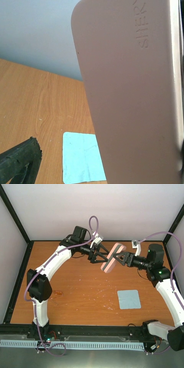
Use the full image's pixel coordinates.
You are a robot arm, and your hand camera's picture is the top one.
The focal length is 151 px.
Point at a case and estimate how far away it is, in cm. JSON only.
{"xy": [133, 95], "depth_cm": 9.1}
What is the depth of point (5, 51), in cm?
58.1
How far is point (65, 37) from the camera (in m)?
0.588
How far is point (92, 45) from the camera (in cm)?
9.5
